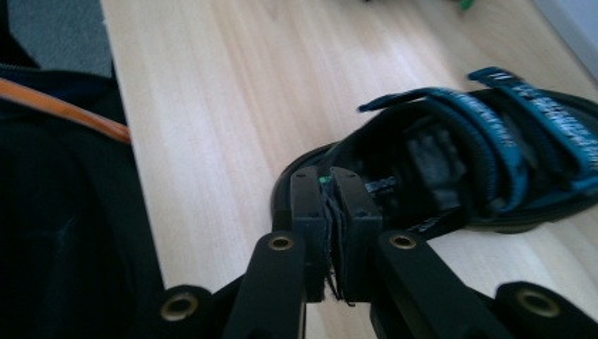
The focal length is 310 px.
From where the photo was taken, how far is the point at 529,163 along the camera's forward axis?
0.412 ft

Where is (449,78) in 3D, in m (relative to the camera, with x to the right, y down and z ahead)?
(0.105, -0.063, 0.213)

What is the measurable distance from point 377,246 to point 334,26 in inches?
7.95

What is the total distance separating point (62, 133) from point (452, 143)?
292 mm

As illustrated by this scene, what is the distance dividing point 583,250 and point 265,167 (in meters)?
0.196

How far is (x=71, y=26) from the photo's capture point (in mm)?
1047

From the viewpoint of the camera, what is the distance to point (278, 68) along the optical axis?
221mm

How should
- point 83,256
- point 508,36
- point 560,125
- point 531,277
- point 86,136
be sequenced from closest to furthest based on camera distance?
1. point 560,125
2. point 531,277
3. point 83,256
4. point 508,36
5. point 86,136

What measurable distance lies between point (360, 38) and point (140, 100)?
6.51 inches

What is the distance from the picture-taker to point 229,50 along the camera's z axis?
0.744 feet

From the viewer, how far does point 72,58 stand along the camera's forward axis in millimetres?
1017

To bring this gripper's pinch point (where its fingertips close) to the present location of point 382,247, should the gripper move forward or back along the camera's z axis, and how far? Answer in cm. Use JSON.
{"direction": "back", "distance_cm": 4.5}

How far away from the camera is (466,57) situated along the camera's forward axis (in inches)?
8.54

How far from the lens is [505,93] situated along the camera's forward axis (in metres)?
0.133

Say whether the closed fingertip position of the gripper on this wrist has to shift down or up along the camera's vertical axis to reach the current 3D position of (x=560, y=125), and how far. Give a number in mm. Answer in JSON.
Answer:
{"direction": "up", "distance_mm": 23}

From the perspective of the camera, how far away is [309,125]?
0.208 meters

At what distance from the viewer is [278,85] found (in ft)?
0.711

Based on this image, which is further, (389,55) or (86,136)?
(86,136)

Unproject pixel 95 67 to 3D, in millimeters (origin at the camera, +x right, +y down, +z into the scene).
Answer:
(-672, -338, 1006)

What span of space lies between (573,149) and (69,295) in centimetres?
26.2

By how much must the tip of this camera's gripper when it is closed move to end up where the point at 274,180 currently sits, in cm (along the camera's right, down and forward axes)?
(-2.4, 0.0, 8.6)

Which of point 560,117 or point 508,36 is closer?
point 560,117

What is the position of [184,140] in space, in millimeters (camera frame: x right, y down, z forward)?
(-78, -20, 209)

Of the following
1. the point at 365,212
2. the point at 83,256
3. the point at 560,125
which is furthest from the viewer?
the point at 83,256

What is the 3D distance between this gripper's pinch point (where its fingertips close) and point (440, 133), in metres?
0.070

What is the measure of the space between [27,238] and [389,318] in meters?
0.221

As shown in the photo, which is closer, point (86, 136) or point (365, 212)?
point (365, 212)
